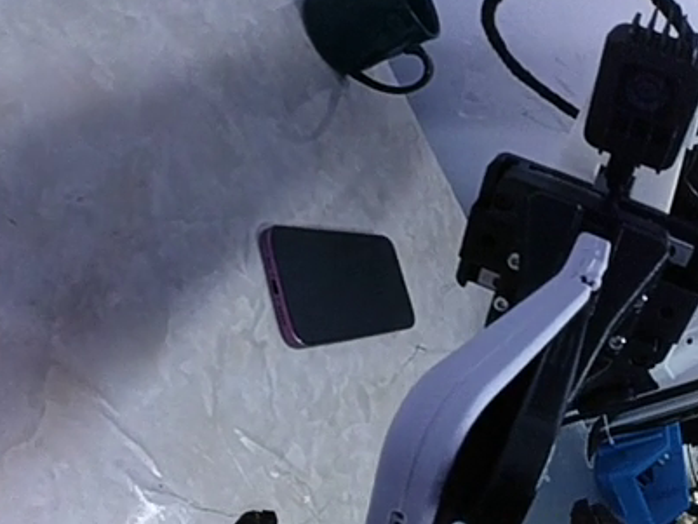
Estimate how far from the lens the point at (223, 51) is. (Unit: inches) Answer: 14.5
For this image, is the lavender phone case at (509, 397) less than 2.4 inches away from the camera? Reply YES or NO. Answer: NO.
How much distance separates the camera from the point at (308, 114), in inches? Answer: 17.2
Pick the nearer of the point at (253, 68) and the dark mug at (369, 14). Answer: point at (253, 68)
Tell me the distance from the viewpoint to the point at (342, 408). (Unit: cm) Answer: 35.8
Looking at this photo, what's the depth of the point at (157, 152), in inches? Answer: 11.5
